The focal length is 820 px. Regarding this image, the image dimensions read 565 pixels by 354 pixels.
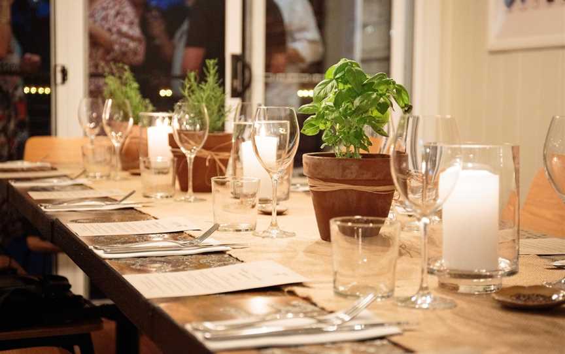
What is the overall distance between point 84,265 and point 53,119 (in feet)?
10.0

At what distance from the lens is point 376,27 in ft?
16.0

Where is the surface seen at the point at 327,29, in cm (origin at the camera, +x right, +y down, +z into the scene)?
(27, -88, 486)

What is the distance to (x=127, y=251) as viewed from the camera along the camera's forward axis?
4.26 feet

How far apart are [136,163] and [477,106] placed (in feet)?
6.93

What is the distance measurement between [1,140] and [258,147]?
3029 mm

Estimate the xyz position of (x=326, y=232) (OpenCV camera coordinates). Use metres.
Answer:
(0.08, 0.10, 1.48)

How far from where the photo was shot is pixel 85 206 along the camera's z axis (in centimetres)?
189

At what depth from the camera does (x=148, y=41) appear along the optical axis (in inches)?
178

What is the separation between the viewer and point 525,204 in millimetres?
2139

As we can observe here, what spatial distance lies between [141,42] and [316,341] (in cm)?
390

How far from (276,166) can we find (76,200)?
0.65m

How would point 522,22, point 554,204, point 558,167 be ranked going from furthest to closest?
point 522,22, point 554,204, point 558,167

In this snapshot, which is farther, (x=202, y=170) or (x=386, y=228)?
(x=202, y=170)

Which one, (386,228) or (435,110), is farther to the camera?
(435,110)

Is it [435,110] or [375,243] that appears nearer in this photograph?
[375,243]

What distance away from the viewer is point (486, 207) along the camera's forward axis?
1.07m

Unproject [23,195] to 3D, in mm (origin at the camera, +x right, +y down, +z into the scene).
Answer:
(-685, 49, 2170)

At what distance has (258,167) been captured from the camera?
77.8 inches

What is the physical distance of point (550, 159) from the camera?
123 centimetres

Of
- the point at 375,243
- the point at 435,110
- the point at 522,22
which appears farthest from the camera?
the point at 435,110

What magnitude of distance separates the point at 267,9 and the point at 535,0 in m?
1.53

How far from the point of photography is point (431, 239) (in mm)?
1105
